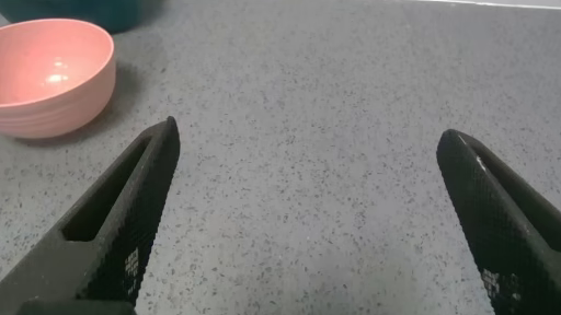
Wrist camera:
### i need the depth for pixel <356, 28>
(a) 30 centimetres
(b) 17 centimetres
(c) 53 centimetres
c

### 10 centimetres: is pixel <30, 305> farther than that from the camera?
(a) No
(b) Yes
a

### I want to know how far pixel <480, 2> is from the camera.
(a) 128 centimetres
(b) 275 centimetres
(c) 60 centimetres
c

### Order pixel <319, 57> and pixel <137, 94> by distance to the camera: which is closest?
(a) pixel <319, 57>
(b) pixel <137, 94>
b

